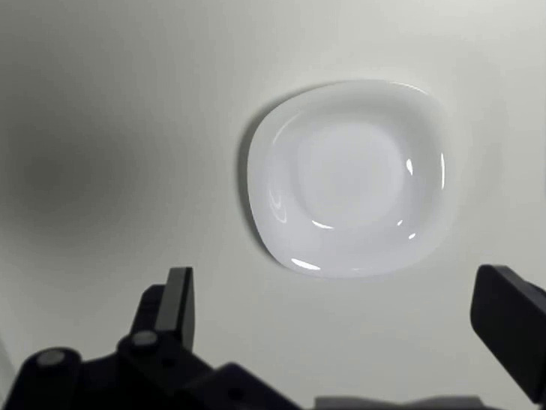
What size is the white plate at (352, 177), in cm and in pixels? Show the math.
True span ≈ 21.3 cm
Edge pixels: (245, 194), (445, 166)
Span in the image = √((445 − 245)² + (194 − 166)²) = 202 px
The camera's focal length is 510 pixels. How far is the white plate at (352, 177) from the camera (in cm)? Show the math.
Depth = focal length × true span ÷ span in the image = 510 × 21.3 ÷ 202 = 53.8 cm
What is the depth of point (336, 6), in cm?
49.7
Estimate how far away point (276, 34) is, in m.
0.513
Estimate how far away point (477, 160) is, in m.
0.541
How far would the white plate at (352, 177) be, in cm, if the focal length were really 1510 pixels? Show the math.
Depth = focal length × true span ÷ span in the image = 1510 × 21.3 ÷ 202 = 159.2 cm
